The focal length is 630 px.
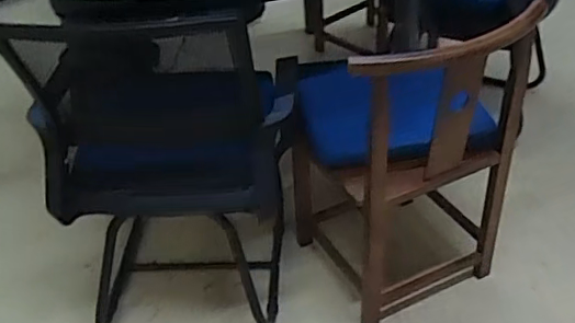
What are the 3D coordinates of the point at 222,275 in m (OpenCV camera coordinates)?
(-0.167, 0.291, 1.611)

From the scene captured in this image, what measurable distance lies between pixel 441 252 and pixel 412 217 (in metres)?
0.131

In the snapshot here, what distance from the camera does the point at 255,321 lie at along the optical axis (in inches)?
60.00

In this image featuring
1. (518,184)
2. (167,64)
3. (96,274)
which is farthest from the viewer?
(518,184)

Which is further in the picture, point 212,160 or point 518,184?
point 518,184

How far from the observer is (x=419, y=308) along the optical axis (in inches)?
60.13

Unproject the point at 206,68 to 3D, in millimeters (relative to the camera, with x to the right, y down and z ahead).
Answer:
(-198, -229, 1537)

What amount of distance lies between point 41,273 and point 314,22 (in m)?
1.404

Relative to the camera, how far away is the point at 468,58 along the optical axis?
1.138 meters

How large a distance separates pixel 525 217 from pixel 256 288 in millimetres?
835

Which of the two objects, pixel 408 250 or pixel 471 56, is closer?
pixel 471 56

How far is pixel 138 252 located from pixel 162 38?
0.569m

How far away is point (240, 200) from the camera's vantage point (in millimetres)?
1280

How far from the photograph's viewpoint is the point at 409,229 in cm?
164.6

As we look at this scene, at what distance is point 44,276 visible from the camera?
1664 mm

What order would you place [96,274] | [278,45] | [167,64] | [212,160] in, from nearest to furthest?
[212,160], [167,64], [96,274], [278,45]

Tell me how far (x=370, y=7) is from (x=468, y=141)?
1189 mm

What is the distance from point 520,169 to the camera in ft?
6.367

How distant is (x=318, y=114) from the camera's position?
1.464 metres

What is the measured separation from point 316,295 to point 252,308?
16.6 cm

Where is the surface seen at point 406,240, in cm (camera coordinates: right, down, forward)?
(31.0, 20.5, 164.7)

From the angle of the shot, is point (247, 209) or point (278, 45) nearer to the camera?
point (247, 209)

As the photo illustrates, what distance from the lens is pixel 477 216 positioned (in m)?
1.564
